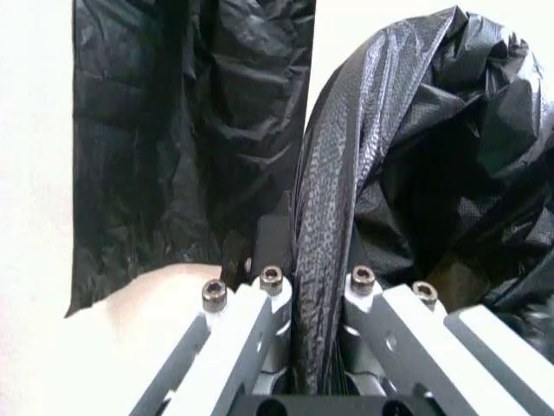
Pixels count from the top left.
1. How far back from the lens is the spot at (x=245, y=180)? Reply in plain English.
The camera is 390 mm from the spot at (x=245, y=180).
2. Give the depth of the spot at (x=235, y=22) relative to the camera. Reply in plain English.
Its depth is about 354 mm.
3. Give me the range from the camera to the spot at (x=286, y=168). Reply in plain English.
Close to 396 mm.
4. does the spot at (x=38, y=235) exceed 200 mm in distance from the camera
Yes or no?
yes
5. What depth does the camera see the spot at (x=203, y=159) at? Reply in plain English.
The spot at (x=203, y=159) sits about 382 mm away.
6. Tell me if the spot at (x=33, y=209) is beyond 200 mm from the camera. Yes or no?
yes
7. In this photo, does the spot at (x=182, y=21) lie less than 100 mm from the point the shot was taken from? Yes or no?
no
